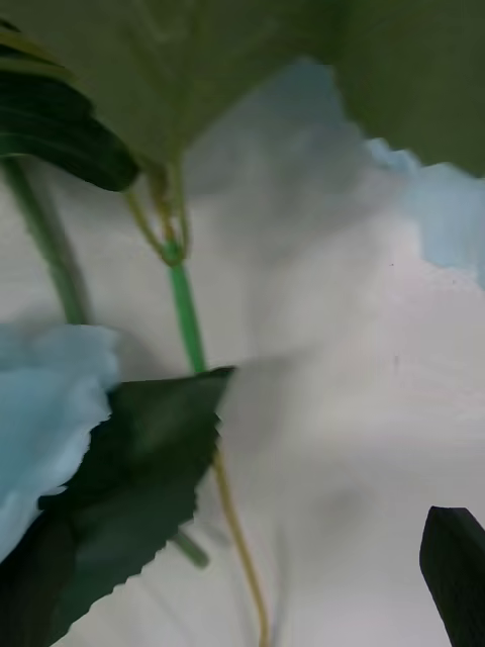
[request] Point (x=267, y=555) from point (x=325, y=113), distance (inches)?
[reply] Approx. 6.1 inches
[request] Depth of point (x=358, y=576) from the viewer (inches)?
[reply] Approx. 6.0 inches
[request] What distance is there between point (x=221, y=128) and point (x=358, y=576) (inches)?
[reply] Approx. 6.6 inches
